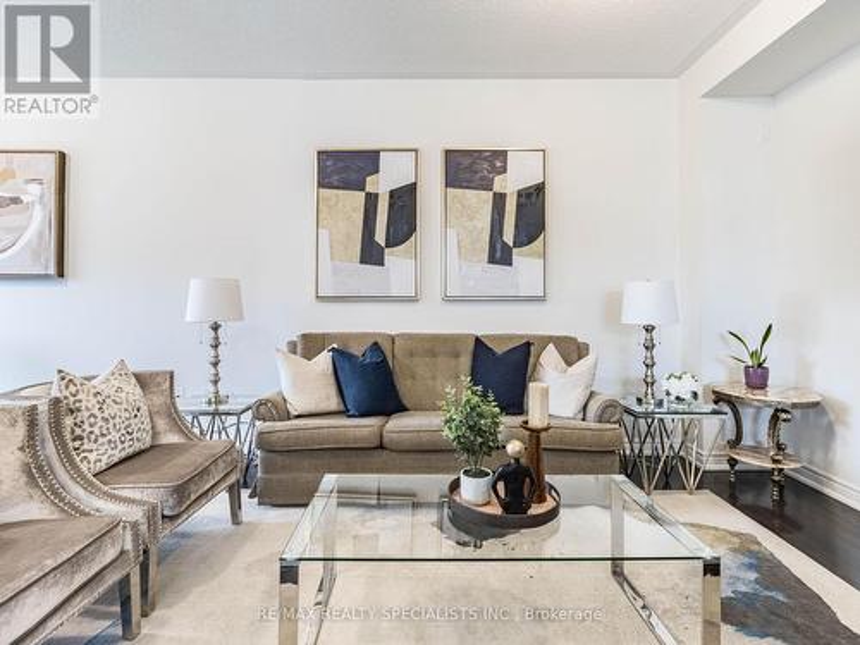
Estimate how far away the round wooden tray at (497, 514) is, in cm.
173.9
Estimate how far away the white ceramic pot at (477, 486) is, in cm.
180.0
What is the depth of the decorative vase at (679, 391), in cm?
313.7
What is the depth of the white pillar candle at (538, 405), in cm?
173.7
